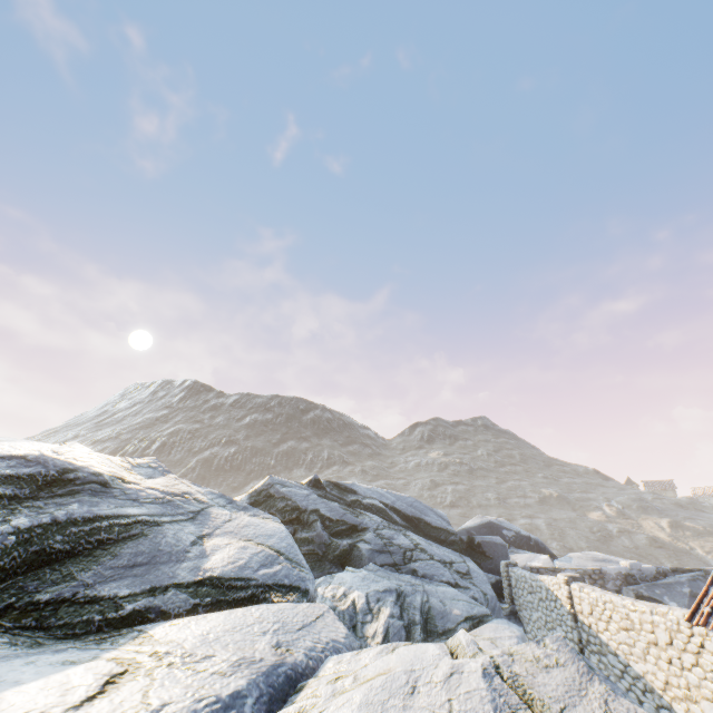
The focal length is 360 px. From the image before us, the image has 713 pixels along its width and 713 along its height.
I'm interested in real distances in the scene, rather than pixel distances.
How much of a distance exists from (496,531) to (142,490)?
25817mm

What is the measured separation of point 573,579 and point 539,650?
10.9 metres

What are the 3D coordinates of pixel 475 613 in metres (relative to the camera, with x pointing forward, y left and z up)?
(10.35, -3.45, -7.46)

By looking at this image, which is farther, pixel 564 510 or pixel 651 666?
pixel 564 510

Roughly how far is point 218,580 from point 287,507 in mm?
10273

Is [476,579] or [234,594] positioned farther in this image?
[476,579]

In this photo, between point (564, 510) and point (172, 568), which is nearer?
point (172, 568)

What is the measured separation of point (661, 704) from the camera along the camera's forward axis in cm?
853

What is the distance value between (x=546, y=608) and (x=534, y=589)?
3.54ft

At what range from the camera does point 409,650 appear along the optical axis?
14.1 feet

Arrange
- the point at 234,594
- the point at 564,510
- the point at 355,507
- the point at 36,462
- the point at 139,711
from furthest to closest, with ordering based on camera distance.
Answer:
the point at 564,510 > the point at 355,507 > the point at 36,462 > the point at 234,594 > the point at 139,711

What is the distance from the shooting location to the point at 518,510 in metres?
62.6

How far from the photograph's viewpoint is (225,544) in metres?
9.18

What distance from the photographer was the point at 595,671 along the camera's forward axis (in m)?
3.63

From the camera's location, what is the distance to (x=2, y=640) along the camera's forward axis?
15.8 feet

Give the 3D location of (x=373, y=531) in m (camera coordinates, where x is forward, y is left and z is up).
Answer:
(16.73, -0.81, -8.24)

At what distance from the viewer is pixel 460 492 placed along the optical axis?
69.8m

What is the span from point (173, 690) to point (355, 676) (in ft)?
6.47

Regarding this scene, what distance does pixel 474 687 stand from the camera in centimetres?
341

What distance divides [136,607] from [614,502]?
281 feet

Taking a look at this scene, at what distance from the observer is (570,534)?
51.1m

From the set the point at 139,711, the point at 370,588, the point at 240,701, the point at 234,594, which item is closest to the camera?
the point at 139,711

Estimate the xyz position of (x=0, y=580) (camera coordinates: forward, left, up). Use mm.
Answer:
(5969, 5959, -3758)
